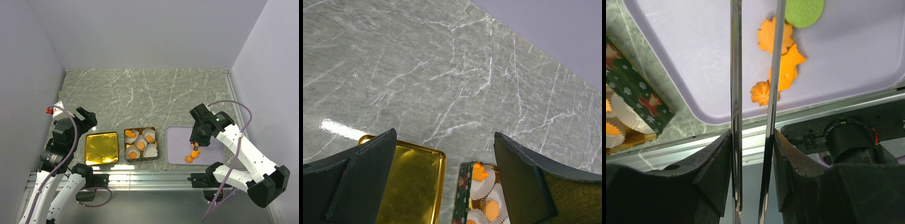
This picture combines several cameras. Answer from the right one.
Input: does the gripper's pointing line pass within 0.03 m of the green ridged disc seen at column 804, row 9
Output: nope
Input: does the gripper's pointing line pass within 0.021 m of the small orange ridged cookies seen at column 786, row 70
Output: nope
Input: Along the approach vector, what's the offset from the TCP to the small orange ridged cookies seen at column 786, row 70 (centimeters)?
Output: approx. 10.9 cm
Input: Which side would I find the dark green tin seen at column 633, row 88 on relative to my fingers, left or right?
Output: left
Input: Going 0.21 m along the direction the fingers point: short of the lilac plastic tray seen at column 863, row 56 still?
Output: nope
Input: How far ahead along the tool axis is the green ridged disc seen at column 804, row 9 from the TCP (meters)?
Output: approx. 0.133 m
